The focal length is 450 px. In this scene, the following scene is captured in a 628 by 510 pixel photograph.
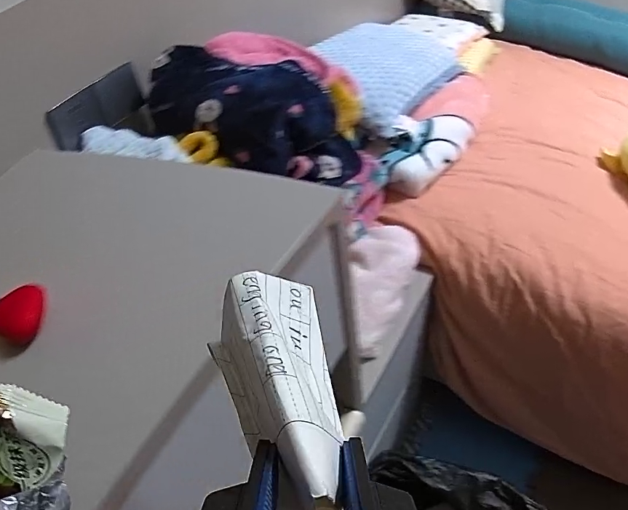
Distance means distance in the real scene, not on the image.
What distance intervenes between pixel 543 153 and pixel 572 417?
546mm

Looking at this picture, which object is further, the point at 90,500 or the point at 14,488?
the point at 90,500

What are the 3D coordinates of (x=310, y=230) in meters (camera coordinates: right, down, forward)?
(-0.002, -0.017, 0.305)

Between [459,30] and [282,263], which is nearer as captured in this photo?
[282,263]

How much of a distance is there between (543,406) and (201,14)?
97.0 centimetres

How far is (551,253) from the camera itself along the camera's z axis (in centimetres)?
65.4

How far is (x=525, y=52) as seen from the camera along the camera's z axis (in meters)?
1.393

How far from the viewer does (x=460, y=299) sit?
2.282 ft

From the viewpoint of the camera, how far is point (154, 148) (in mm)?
509

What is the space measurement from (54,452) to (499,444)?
0.949 metres

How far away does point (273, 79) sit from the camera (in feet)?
1.867

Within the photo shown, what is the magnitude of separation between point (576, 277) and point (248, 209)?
0.548 metres

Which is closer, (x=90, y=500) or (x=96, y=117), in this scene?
(x=90, y=500)

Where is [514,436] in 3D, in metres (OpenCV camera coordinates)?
(0.455, 0.388, 0.873)

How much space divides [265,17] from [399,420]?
91.2 centimetres

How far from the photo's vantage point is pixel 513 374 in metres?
0.710

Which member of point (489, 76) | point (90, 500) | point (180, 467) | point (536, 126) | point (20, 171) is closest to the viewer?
point (90, 500)

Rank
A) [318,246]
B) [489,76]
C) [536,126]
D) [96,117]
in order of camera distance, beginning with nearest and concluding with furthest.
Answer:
[318,246] → [96,117] → [536,126] → [489,76]

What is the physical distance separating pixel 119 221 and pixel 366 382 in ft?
1.238

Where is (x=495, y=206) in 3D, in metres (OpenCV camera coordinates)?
(0.313, -0.095, 0.736)

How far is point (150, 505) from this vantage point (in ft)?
0.688

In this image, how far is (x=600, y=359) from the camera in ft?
1.940

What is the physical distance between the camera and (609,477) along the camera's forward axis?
2.313 feet
